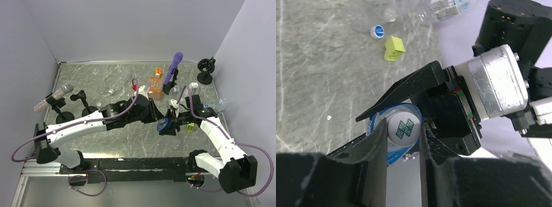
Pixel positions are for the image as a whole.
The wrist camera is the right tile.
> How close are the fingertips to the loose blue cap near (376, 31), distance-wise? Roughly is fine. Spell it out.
thirty-two centimetres
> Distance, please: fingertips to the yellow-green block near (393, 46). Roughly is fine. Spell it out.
thirty centimetres
